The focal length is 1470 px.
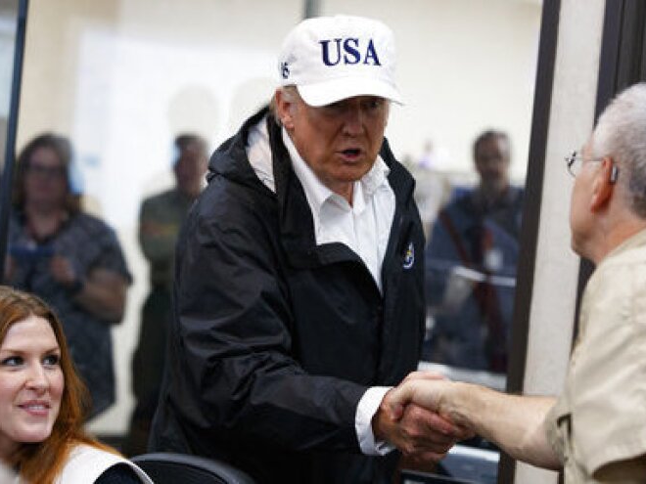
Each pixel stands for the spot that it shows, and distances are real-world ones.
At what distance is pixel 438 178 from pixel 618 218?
5.09 metres

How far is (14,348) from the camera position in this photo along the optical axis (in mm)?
3451

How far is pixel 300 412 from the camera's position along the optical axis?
325 centimetres

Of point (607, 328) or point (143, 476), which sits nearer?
point (607, 328)

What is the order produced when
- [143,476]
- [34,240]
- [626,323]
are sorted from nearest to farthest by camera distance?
[626,323] → [143,476] → [34,240]

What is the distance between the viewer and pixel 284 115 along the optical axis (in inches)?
140

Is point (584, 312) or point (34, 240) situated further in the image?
point (34, 240)

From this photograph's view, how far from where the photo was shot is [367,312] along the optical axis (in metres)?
3.53

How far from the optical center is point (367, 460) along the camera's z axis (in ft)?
11.8

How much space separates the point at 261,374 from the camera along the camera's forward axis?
10.8 ft

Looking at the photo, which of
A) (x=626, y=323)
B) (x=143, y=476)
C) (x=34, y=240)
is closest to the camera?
(x=626, y=323)

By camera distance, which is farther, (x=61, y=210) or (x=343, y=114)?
(x=61, y=210)

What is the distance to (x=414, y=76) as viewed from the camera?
22.5 ft

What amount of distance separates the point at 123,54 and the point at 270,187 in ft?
13.2

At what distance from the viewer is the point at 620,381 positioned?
225 cm

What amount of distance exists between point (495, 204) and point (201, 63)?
161 centimetres

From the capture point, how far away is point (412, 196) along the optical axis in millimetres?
3815

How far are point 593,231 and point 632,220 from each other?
9cm

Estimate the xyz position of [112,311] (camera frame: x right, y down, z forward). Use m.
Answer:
(-1.00, 0.33, 6.94)

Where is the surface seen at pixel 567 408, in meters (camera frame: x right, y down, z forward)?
(0.40, 0.27, 2.40)

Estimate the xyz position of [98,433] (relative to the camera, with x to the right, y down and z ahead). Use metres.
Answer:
(-1.06, 0.91, 6.95)

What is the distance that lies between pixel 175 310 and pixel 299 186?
419mm

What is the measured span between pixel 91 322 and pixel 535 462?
13.8 feet
